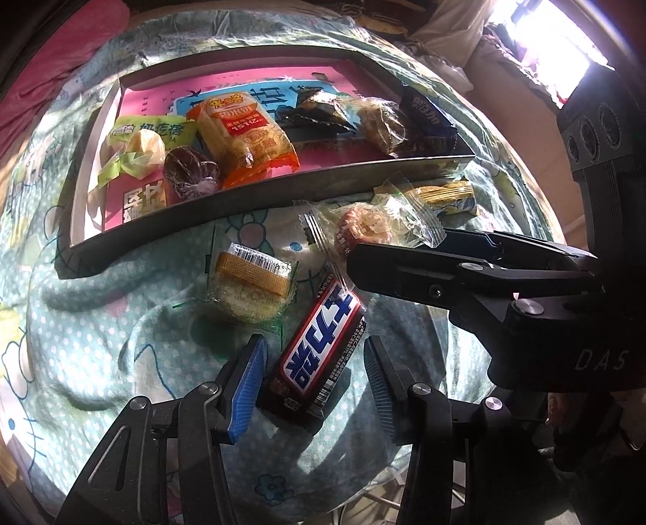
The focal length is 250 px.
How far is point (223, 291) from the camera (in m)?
0.102
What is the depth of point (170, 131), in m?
0.134
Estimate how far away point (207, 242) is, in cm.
11.9
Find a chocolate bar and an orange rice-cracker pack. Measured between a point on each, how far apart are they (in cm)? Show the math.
Chocolate bar: pixel (303, 378), depth ≈ 10.8 cm
Orange rice-cracker pack: pixel (243, 139), depth ≈ 12.6 cm
Gap across the image ≈ 13.2 cm
Depth gap = 12.6 - 10.8 = 1.8 cm
Straight-line distance = sqrt(gap across the image^2 + depth gap^2) = sqrt(13.2^2 + 1.8^2) = 13.3 cm
